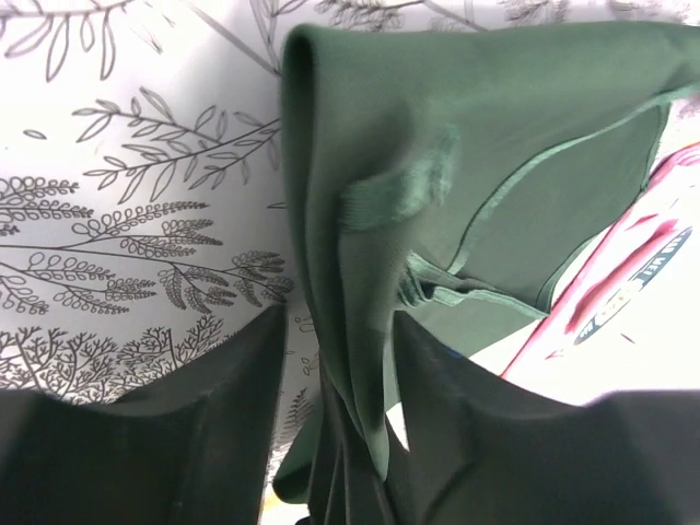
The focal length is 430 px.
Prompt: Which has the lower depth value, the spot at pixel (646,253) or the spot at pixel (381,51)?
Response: The spot at pixel (381,51).

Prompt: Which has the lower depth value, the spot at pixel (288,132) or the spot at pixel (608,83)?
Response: The spot at pixel (288,132).

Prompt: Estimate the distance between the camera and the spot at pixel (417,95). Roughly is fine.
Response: 4 inches.

